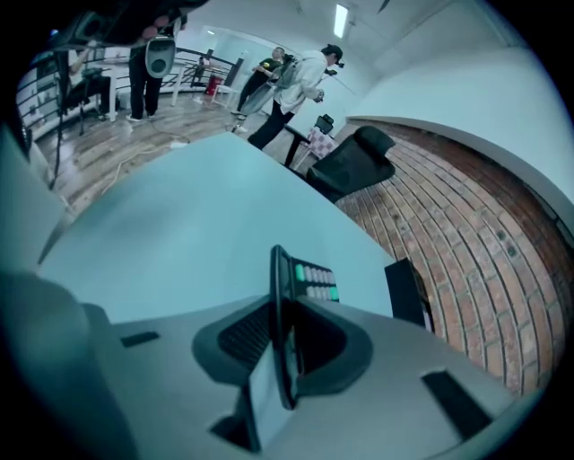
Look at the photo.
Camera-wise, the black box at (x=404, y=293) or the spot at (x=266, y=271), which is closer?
The spot at (x=266, y=271)

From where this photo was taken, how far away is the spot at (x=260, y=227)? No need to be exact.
7 inches

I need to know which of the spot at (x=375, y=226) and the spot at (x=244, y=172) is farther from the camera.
The spot at (x=375, y=226)

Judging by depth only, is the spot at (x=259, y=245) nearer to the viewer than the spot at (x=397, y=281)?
Yes

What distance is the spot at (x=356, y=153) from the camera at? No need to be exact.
32 inches

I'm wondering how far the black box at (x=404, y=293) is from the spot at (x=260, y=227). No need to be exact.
16 inches

